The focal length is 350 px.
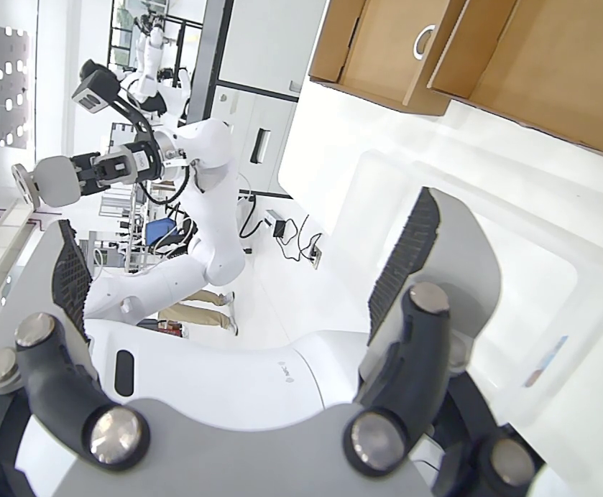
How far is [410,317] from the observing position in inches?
3.10

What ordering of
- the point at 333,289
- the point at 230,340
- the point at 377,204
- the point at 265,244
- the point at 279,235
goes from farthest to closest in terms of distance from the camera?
the point at 230,340 → the point at 265,244 → the point at 279,235 → the point at 333,289 → the point at 377,204

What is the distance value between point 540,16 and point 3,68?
6.392 m

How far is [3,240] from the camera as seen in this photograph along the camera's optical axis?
15.493 ft

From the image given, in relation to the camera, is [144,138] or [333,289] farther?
[333,289]

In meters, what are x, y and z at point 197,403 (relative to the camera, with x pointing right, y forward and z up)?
(-0.130, 0.425, -0.188)

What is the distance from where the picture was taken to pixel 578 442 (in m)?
0.353

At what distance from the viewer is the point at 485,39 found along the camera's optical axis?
0.405 meters

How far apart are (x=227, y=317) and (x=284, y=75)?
10.074 feet

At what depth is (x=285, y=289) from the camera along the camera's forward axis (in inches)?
107.09

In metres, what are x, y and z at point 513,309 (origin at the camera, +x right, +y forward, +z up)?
(0.226, 0.408, -0.067)

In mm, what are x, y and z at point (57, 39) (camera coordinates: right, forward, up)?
(-3570, 4201, 3020)

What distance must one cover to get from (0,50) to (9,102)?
2.440 ft

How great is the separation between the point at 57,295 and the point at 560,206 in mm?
432

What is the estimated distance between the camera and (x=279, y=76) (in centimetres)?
100.5

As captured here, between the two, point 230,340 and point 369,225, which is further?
point 230,340

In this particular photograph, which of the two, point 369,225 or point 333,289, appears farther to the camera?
point 333,289

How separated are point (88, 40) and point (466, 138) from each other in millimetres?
5895

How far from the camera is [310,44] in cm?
100.8

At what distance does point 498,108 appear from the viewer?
16.48 inches

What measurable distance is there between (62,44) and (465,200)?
605.7cm

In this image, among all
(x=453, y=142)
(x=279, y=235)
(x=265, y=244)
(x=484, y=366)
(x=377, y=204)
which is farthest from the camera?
(x=265, y=244)

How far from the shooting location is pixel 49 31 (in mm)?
4119
